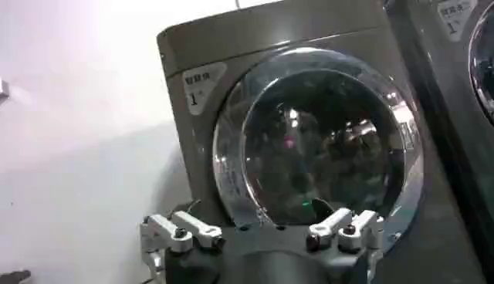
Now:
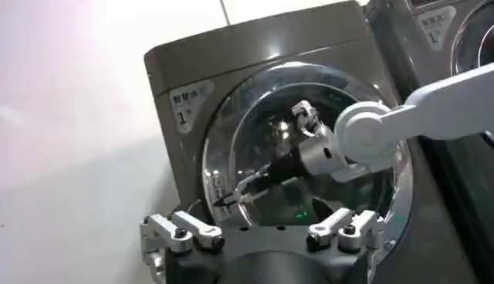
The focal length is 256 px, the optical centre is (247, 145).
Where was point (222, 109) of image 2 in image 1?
[234, 93]
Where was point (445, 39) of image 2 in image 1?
[465, 30]
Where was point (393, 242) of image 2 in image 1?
[398, 235]
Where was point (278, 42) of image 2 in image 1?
[290, 27]
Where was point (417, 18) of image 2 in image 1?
[437, 6]
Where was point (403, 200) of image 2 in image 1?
[411, 193]
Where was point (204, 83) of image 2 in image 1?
[217, 66]
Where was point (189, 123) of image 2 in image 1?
[200, 106]
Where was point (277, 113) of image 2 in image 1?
[288, 99]
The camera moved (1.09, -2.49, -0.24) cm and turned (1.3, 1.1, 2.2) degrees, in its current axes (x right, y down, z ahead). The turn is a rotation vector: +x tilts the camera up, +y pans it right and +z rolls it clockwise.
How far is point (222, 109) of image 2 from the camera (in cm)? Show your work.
Match in image 1: (234, 93)
Lens distortion: small
With the camera's turn undone = (234, 93) rotated by (-1.3, -1.1, -2.2) degrees = (227, 100)
Disparity in y = 100 - 109 = -9 px, too small to triangulate
Estimated depth ~ 63.5 cm
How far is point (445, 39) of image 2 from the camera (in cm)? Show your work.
Match in image 1: (465, 30)
Lens distortion: small
With the camera's turn undone = (465, 30) rotated by (-1.3, -1.1, -2.2) degrees = (450, 31)
Disparity in y = 31 - 39 = -8 px, too small to triangulate
Estimated depth ~ 78.7 cm
